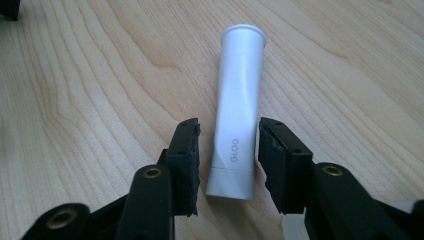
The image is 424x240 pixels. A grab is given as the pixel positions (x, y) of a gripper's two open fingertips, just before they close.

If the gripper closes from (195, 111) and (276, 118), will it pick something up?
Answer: Yes

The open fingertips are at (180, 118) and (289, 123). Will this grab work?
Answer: Yes

